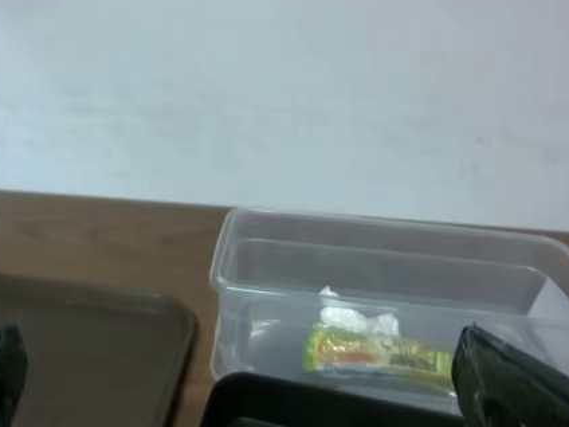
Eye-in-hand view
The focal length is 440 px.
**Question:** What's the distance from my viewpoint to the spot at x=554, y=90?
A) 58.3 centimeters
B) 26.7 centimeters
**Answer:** A) 58.3 centimeters

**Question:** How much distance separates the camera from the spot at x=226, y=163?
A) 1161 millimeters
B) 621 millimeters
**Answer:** B) 621 millimeters

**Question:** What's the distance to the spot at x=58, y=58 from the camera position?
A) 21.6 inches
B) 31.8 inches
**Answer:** A) 21.6 inches

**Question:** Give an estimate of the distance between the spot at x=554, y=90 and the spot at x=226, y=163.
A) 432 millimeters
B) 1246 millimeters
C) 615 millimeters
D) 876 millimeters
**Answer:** A) 432 millimeters

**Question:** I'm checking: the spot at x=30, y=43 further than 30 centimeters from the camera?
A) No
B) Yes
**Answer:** B) Yes

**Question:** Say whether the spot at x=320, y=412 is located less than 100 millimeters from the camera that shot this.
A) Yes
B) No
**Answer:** B) No

